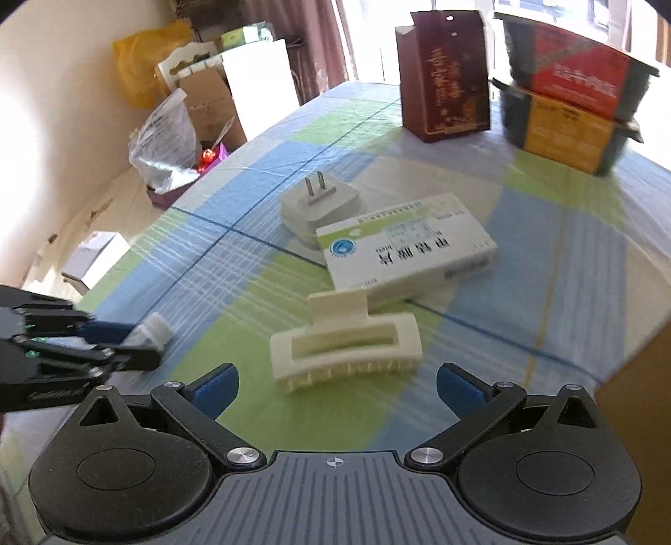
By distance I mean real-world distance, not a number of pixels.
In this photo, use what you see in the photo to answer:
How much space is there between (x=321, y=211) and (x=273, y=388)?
0.14m

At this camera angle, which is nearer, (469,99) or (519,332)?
(519,332)

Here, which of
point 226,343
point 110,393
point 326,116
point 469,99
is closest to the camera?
point 110,393

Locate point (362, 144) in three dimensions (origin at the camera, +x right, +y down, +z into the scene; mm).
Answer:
(36, -183, 361)

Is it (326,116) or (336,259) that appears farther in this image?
(326,116)

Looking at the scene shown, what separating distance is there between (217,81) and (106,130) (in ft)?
2.52

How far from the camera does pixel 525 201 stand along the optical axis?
256mm

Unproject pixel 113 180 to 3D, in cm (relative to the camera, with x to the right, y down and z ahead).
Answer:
(-112.3, -57.1, 124.2)

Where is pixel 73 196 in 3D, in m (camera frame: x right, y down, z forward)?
(-1.294, -0.475, 1.111)

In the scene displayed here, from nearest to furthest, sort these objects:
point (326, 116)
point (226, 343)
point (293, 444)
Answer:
point (293, 444), point (226, 343), point (326, 116)

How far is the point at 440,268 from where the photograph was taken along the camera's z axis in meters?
0.20

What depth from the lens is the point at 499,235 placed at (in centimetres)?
23.6

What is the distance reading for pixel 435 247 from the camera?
0.680 ft

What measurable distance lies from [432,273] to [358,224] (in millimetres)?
69

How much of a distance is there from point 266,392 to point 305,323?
5.5 centimetres

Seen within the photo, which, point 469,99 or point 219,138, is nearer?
point 469,99

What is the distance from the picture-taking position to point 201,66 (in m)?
0.82

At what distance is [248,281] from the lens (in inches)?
9.85

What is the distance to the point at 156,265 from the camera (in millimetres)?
287

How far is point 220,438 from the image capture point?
0.208ft

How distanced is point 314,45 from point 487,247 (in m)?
1.44

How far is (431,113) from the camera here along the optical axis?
31.2 centimetres

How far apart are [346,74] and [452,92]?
120.5 centimetres
